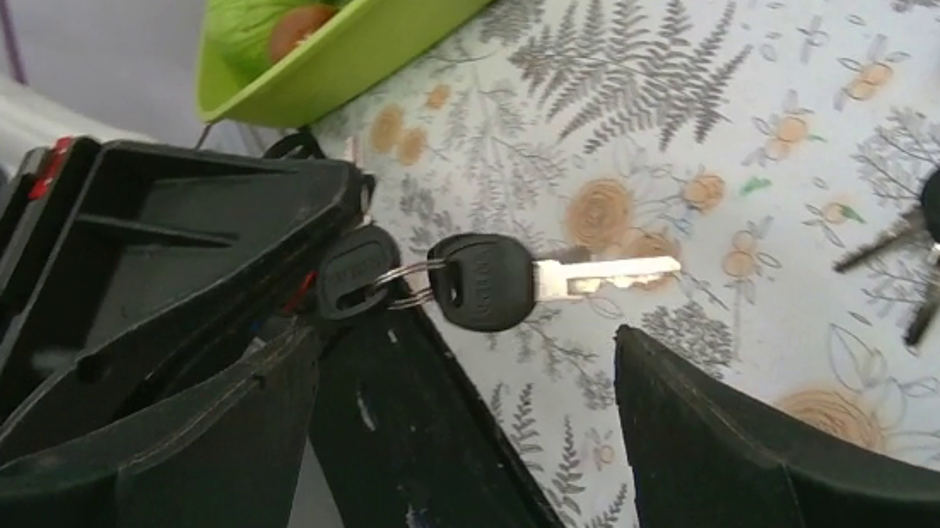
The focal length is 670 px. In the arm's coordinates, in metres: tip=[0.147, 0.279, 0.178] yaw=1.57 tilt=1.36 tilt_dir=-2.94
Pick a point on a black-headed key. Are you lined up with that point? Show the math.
Black-headed key: at (513, 286)
Where the gripper would land if lowered vertically: (763, 428)
Error right in the picture: about 0.009 m (measured parallel to the ground, though from here the point appears left of the landing spot)
Error up in the picture: about 0.012 m
Picture right, in the arm's axes = (cos(yaw), sin(yaw)) = (cos(1.57), sin(1.57)) = (0.001, 1.000)
Picture up, in the arm's axes = (-sin(yaw), cos(yaw)) = (-1.000, 0.001)
Move = error right * picture right + error up * picture up = 0.009 * (0.001, 1.000) + 0.012 * (-1.000, 0.001) = (-0.012, 0.009) m
Goal = tip + move = (0.147, 0.279) + (-0.012, 0.009) = (0.135, 0.288) m
Distance to move = sqrt((-0.012)^2 + 0.009^2) = 0.015 m
Lined up (within 0.02 m)? 0.015 < 0.02, so yes
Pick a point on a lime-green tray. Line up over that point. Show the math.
Lime-green tray: at (419, 9)
Where the gripper would land if lowered vertically: (763, 428)
Error right in the picture: about -0.151 m
Error up in the picture: about 0.274 m
Picture right, in the arm's axes = (cos(yaw), sin(yaw)) = (cos(1.57), sin(1.57)) = (0.001, 1.000)
Picture up, in the arm's axes = (-sin(yaw), cos(yaw)) = (-1.000, 0.001)
Move = error right * picture right + error up * picture up = -0.151 * (0.001, 1.000) + 0.274 * (-1.000, 0.001) = (-0.274, -0.151) m
Goal = tip + move = (0.147, 0.279) + (-0.274, -0.151) = (-0.127, 0.128) m
Distance to move = sqrt((-0.274)^2 + (-0.151)^2) = 0.313 m
Lined up before the move (within 0.02 m)? 0.313 >= 0.02, so no
